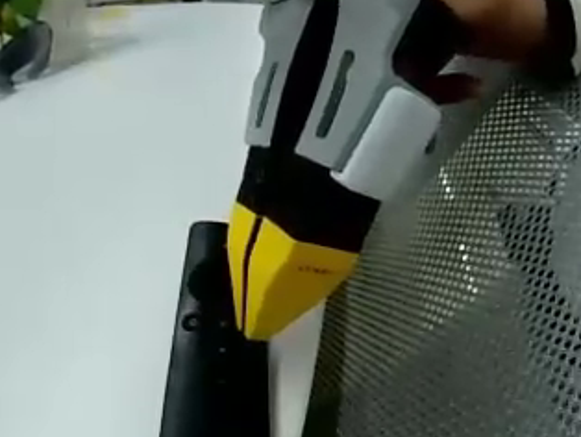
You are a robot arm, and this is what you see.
Find the depth of the point at (x=130, y=136).
~30.6 centimetres.

Find the depth of the point at (x=306, y=137).
~11.3 centimetres.

Find the depth of the black remote located at (x=208, y=391).
~11.5 centimetres.

Find the depth of the point at (x=217, y=178).
~26.2 centimetres.

Find the depth of the point at (x=89, y=408).
~12.2 centimetres.

Find the depth of the point at (x=321, y=269).
~12.1 centimetres.

Let me check the distance from the black remote located at (x=208, y=391) to the point at (x=84, y=339).
~7.1 centimetres.

